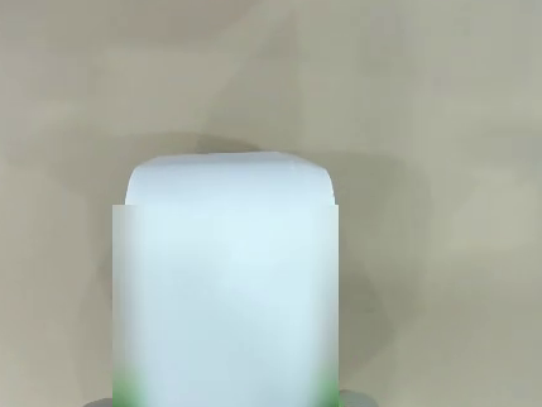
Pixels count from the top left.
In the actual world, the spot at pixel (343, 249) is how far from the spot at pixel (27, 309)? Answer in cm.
approximately 13.7 centimeters
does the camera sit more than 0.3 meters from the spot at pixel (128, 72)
no
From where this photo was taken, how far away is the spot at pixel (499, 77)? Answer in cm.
approximately 17.5 centimeters
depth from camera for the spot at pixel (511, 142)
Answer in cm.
approximately 18.2 centimeters
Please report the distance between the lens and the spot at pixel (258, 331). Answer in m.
approximately 0.097 meters
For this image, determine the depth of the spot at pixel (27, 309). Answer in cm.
approximately 17.5 centimeters
